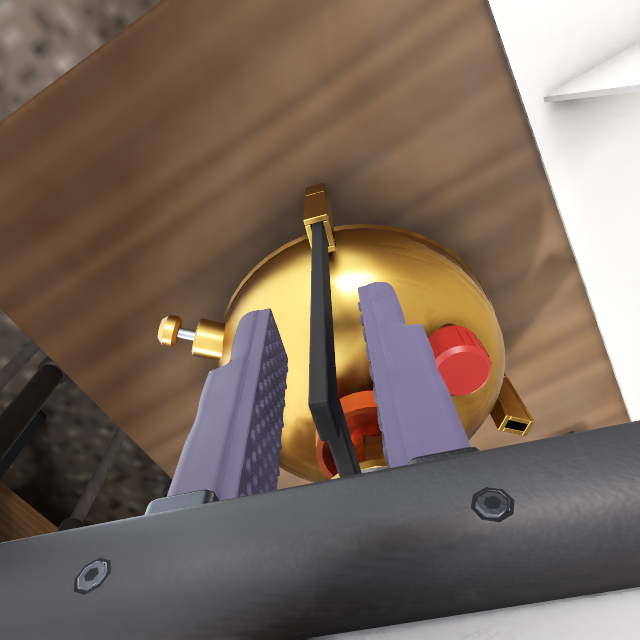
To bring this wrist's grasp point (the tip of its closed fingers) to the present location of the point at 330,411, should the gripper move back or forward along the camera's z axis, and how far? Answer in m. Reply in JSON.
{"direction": "back", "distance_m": 0.041}

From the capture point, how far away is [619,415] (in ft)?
1.204

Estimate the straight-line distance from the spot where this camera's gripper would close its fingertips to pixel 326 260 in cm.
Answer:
5.4

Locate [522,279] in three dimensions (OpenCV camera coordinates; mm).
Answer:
(130, -26, 313)

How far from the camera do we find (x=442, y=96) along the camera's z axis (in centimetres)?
26.1

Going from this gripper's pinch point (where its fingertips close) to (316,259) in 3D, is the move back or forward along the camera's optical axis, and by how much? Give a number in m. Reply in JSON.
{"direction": "forward", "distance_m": 0.035}

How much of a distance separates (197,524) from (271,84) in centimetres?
24.6

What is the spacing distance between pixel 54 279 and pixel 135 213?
0.238 feet

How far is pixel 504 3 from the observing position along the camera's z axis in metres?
0.239

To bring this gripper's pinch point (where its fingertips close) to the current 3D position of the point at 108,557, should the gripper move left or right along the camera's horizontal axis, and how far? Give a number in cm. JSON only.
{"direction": "left", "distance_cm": 2.8}

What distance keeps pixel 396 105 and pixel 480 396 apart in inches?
6.49

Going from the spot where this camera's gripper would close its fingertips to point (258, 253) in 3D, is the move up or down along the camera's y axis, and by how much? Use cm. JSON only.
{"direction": "up", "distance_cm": 4.3}

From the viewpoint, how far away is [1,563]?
68 millimetres

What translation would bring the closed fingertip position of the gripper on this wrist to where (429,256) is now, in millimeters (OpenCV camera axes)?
(55, -34, 95)

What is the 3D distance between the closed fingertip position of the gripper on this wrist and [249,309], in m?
0.108

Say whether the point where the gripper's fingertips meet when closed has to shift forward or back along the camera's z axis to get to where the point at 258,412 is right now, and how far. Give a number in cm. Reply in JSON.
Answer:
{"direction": "back", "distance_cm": 4.4}

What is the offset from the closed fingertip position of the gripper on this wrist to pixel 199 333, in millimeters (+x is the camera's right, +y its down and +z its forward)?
(-67, 6, 115)

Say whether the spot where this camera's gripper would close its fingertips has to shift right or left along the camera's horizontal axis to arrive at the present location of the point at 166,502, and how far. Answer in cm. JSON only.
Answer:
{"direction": "left", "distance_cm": 2.7}

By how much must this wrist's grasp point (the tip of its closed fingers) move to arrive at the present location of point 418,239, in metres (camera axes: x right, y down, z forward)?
(0.053, -0.045, 0.110)

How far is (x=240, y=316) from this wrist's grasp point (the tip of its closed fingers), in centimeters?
11.4
